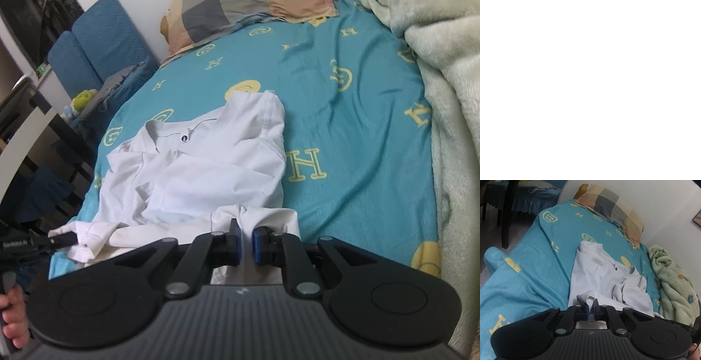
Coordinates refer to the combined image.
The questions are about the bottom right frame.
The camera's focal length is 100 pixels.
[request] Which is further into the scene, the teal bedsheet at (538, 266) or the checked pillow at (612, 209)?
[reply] That would be the checked pillow.
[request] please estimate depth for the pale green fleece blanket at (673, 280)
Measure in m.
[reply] 0.471 m.
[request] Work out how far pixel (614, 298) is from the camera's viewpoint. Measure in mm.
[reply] It's 266 mm away.
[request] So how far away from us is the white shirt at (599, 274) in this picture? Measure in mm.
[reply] Roughly 270 mm.
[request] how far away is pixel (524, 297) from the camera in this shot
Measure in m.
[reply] Depth: 0.144 m.
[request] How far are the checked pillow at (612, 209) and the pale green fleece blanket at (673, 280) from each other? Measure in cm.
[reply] Close to 71.7 cm.
